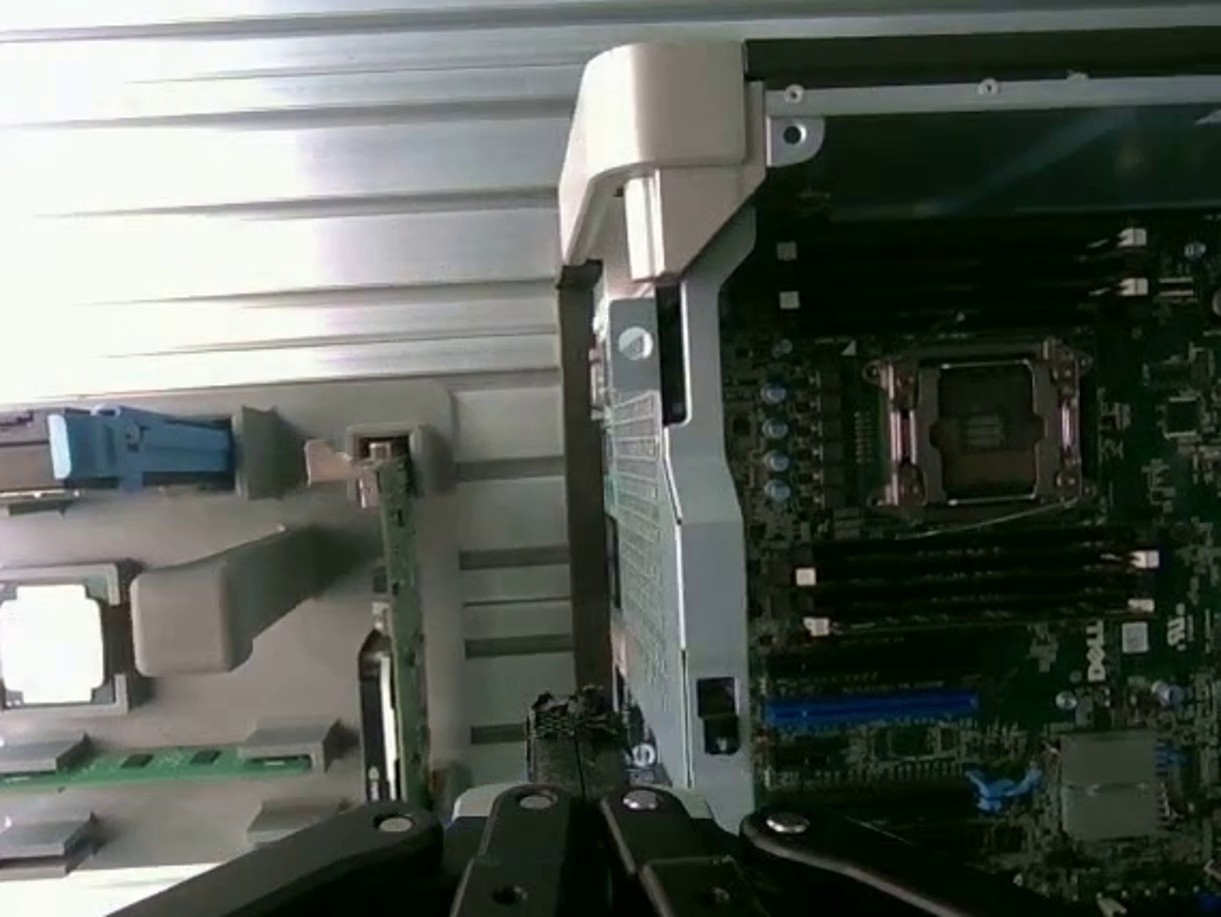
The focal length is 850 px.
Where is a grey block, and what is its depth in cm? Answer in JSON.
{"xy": [48, 847], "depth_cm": 34.6}
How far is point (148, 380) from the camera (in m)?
0.372
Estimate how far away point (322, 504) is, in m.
0.371
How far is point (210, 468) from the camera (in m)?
0.314
